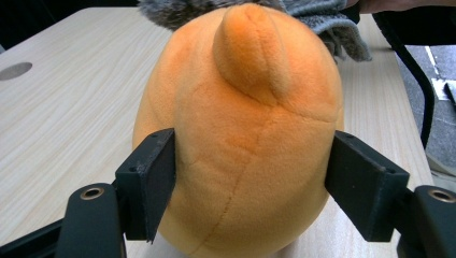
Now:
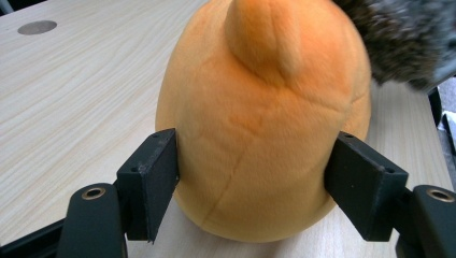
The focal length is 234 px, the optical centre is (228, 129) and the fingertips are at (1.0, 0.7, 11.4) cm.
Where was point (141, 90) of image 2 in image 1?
[114, 120]
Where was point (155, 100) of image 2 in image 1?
[128, 128]
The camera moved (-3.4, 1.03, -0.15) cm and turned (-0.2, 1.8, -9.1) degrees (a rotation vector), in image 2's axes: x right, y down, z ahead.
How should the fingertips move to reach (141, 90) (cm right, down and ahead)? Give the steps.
Same point in image 1: (114, 120)
Lens distortion: small
Corrected for the turn = (114, 120) rotated by (0.2, -1.8, 9.1) degrees = (108, 100)
Parallax in x = 108 - 141 = -33 px
Pixels from centre = 108 - 228 = -120 px
Depth = (focal length * move right - pixels from centre * move ahead) / parallax = (234 * (-3.4) - (-120) * (-0.15)) / (-33) = (-795.6 - 18) / (-33) = -813.6 / (-33) = 24.7 cm
Right of the camera = (x - centre x) * depth / focal length = (141 - 228) * 24.7 / 234 = -9.2 cm
Down from the camera = (y - centre y) * depth / focal length = (90 - 129) * 24.7 / 234 = -4.1 cm
Offset = (right, down, depth) - fingertips = (-9.2, -4.1, 24.7) - (1.0, 0.7, 11.4) = (-10.2, -4.8, 13.3) cm
Between the fingers? no
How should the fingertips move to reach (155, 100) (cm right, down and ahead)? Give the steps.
Same point in image 1: (128, 128)
Lens distortion: small
Corrected for the turn = (128, 128) rotated by (0.2, -1.8, 9.1) degrees = (121, 111)
Parallax in x = 121 - 155 = -34 px
Pixels from centre = 121 - 228 = -107 px
Depth = (focal length * move right - pixels from centre * move ahead) / parallax = (234 * (-3.4) - (-107) * (-0.15)) / (-34) = (-795.6 - 16.05) / (-34) = -811.65 / (-34) = 23.9 cm
Right of the camera = (x - centre x) * depth / focal length = (155 - 228) * 23.9 / 234 = -7.5 cm
Down from the camera = (y - centre y) * depth / focal length = (100 - 129) * 23.9 / 234 = -3.0 cm
Offset = (right, down, depth) - fingertips = (-7.5, -3.0, 23.9) - (1.0, 0.7, 11.4) = (-8.5, -3.7, 12.5) cm
Between the fingers? no
